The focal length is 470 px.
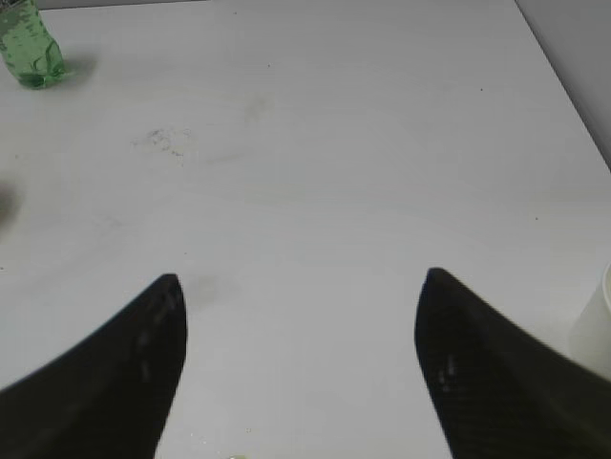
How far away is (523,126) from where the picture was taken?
0.469 metres

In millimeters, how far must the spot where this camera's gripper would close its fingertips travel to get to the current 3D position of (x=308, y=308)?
246

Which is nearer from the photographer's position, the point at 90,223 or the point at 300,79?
the point at 90,223

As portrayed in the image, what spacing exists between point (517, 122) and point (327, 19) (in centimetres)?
26.9

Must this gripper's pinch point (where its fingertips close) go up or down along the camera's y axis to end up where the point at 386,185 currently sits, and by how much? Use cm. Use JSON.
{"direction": "up", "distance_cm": 5.0}

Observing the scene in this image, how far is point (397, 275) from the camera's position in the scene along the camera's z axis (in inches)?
14.82

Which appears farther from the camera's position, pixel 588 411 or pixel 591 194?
pixel 591 194

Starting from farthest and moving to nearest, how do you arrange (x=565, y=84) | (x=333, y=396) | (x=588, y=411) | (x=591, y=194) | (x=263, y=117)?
1. (x=565, y=84)
2. (x=263, y=117)
3. (x=591, y=194)
4. (x=333, y=396)
5. (x=588, y=411)

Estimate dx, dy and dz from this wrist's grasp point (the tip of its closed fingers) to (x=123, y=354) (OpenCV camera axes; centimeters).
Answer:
(-3.0, -0.1, -4.0)

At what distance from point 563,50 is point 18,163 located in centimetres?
59.5

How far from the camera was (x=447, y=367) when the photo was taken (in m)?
0.104

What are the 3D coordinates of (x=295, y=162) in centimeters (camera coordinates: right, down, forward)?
(-1.2, -4.9, 45.4)

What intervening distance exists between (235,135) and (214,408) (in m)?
0.265

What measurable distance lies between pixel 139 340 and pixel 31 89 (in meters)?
0.555

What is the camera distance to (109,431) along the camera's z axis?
7.3cm

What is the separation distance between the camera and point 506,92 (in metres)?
0.501

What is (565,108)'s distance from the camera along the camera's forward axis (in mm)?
483

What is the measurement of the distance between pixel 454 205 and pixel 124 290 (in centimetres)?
28.8

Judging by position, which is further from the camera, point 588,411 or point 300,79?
point 300,79

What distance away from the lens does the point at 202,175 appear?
1.468ft

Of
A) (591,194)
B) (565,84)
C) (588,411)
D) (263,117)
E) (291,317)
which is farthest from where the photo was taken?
(565,84)

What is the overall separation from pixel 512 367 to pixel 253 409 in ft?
0.899

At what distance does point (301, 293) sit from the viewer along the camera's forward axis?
1.213 feet

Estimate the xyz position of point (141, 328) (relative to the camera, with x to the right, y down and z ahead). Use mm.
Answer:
(-31, 22, 89)

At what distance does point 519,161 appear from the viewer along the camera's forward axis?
443 millimetres

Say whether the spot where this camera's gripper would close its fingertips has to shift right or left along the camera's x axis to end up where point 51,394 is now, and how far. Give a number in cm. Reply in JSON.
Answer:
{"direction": "left", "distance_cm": 3.6}

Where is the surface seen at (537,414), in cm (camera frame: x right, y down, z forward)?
(3.4, 2.9, 6.9)
